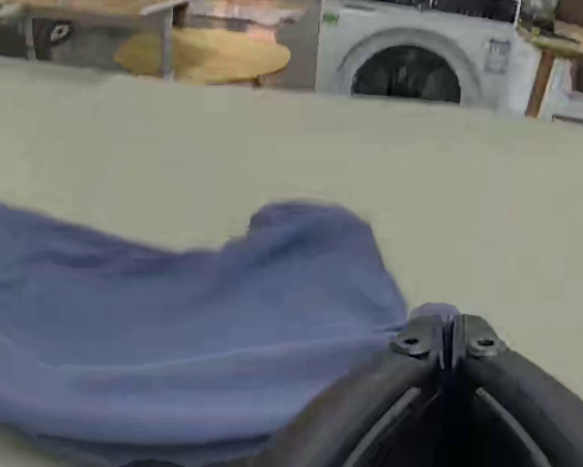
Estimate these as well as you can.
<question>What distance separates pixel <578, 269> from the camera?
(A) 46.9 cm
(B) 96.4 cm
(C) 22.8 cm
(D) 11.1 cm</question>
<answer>A</answer>
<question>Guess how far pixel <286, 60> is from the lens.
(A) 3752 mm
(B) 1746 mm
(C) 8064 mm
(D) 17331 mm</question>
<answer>B</answer>
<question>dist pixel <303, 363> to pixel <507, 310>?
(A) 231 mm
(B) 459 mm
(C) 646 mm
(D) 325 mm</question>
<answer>A</answer>
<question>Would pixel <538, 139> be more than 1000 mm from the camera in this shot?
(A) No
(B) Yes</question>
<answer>A</answer>
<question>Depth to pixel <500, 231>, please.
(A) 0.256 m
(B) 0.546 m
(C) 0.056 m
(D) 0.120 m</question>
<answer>B</answer>
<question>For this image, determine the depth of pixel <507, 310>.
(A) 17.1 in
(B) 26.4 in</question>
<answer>A</answer>
